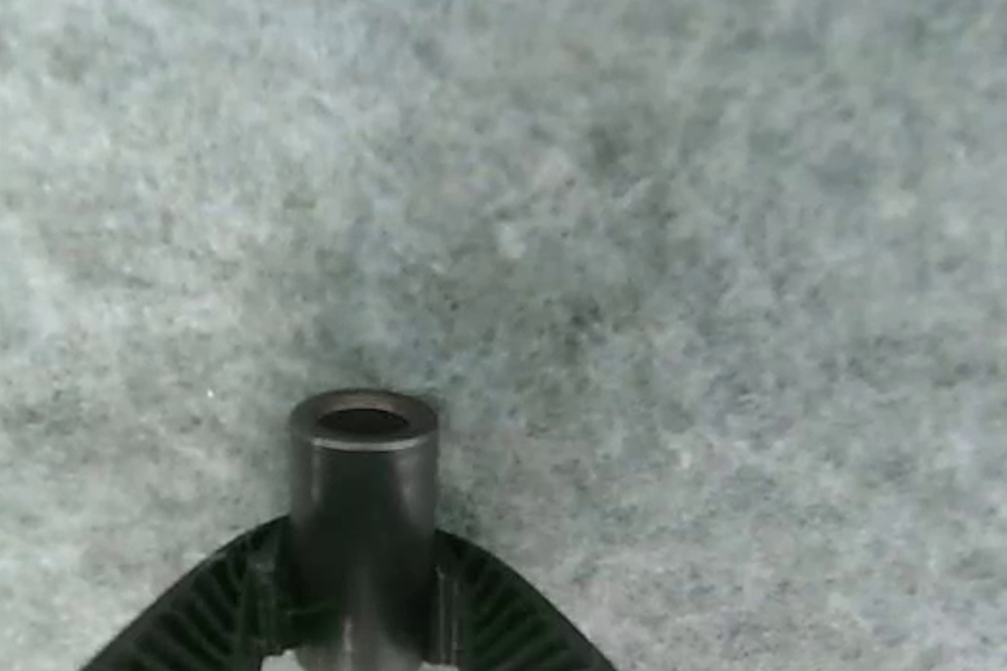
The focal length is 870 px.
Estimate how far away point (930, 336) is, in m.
0.112
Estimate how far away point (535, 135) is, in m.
0.103
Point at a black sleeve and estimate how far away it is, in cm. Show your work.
Position in the image: (361, 506)
Edge pixels: (293, 541), (435, 534)
Size in the image = √((435 − 293)² + (541 − 534)²) = 142 px
Real size ≈ 1.8 cm
Depth = focal length × real size / size in the image = 870 × 1.8 / 142 = 11.0 cm
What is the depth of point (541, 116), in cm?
10.3
